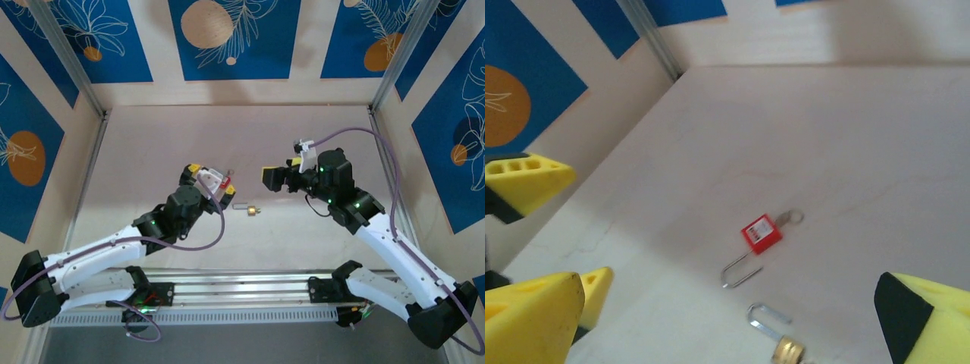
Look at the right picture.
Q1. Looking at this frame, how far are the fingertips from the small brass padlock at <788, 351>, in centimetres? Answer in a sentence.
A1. The gap from the gripper tips to the small brass padlock at <788, 351> is around 27.7 cm.

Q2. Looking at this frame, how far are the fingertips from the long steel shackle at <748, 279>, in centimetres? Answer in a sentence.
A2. The gap from the gripper tips to the long steel shackle at <748, 279> is around 31.8 cm.

